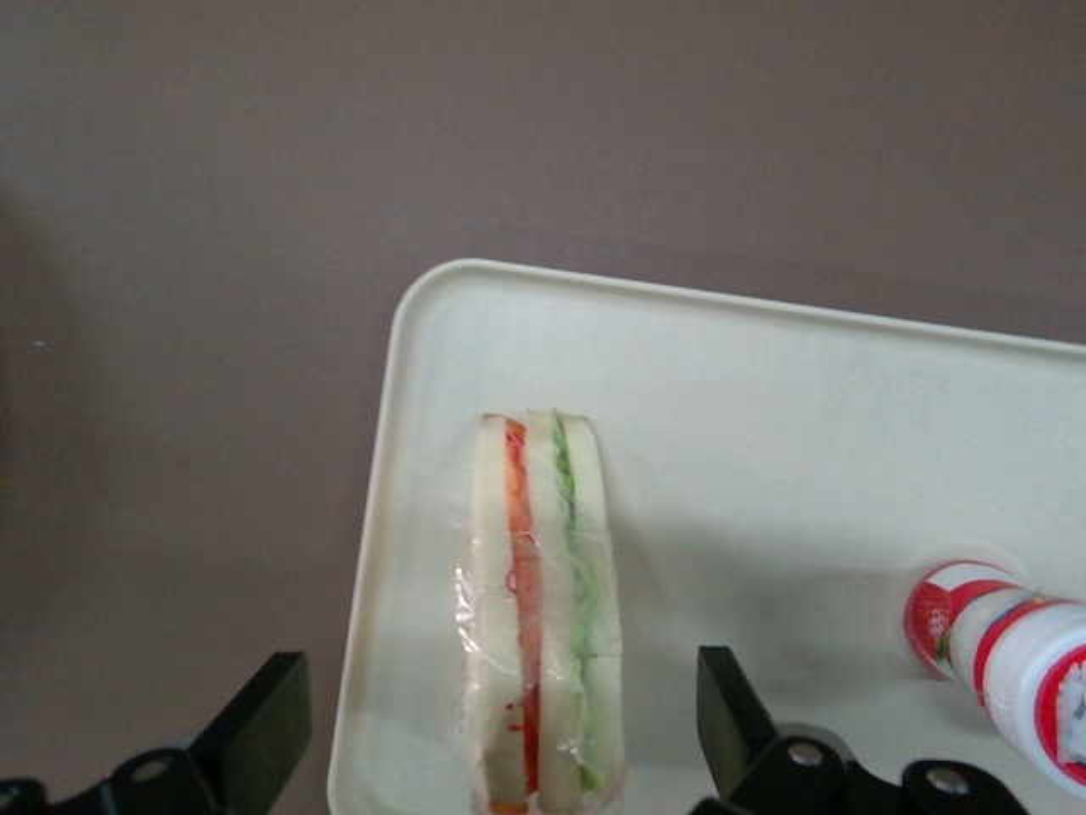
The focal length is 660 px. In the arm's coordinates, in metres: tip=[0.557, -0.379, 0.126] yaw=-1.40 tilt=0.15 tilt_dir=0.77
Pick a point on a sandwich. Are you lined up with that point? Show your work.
Sandwich: at (543, 612)
Spot straight below the gripper: (526, 563)
Offset right in the picture ≈ 0.007 m
Offset up in the picture ≈ -0.013 m
Picture right, in the arm's axes = (cos(yaw), sin(yaw)) = (cos(-1.40), sin(-1.40)) = (0.170, -0.985)
Picture up, in the arm's axes = (-sin(yaw), cos(yaw)) = (0.985, 0.170)
Move = offset right * picture right + offset up * picture up = 0.007 * (0.170, -0.985) + (-0.013) * (0.985, 0.170) = (-0.012, -0.009) m
New position = tip + move = (0.557, -0.379) + (-0.012, -0.009) = (0.545, -0.388) m
Length of the move = sqrt((-0.012)^2 + (-0.009)^2) = 0.015 m
Lined up (within 0.02 m)? 0.015 < 0.02, so yes
